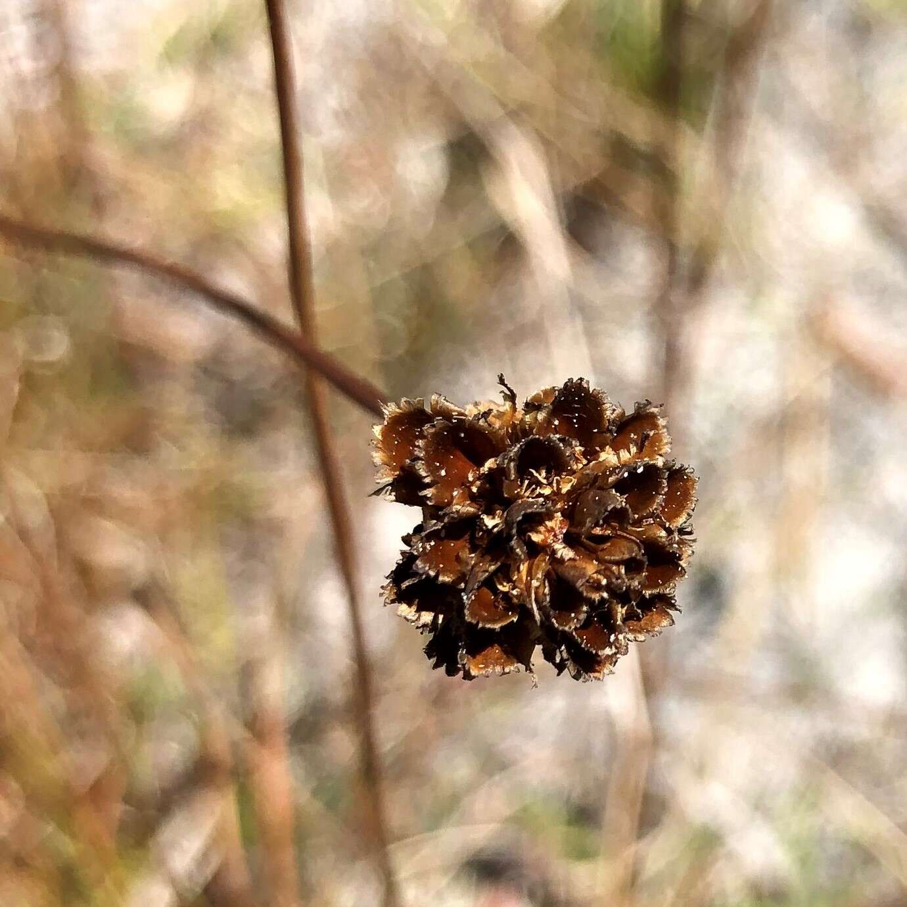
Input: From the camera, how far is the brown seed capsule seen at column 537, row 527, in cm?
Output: 5
